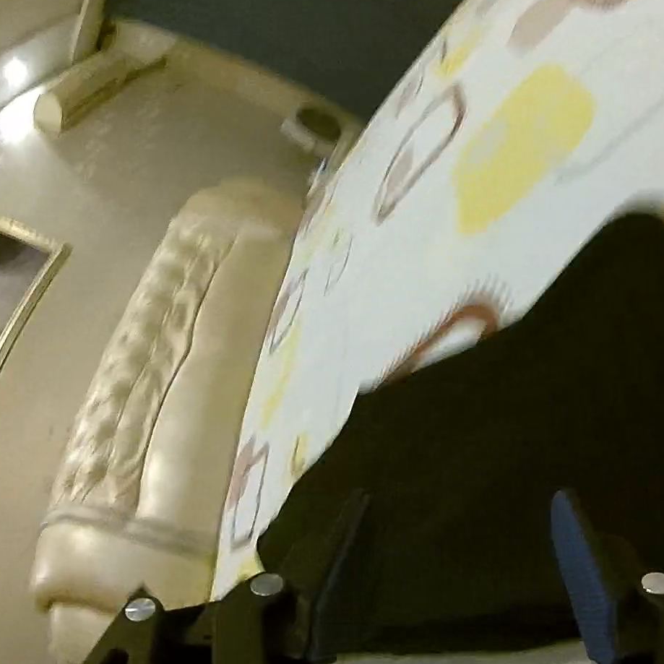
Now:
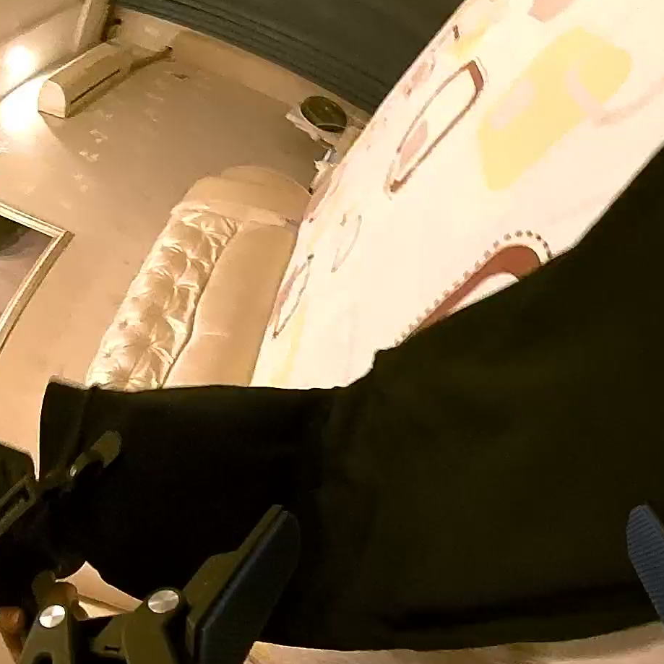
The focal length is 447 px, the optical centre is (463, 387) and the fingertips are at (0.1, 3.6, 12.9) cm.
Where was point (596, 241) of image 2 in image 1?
[540, 315]
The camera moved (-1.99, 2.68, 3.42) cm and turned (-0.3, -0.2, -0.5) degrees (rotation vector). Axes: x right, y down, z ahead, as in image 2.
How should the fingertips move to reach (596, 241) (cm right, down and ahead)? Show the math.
Same point in image 1: (540, 315)
Lens distortion: too large to triangulate
Estimated depth ~ 16.7 cm
Right of the camera ~ 5.4 cm
Down from the camera ~ -5.9 cm
Offset = (right, down, depth) - fingertips = (5.4, -5.9, 16.7) - (0.1, 3.6, 12.9) = (5.3, -9.5, 3.8) cm
Between the fingers? no
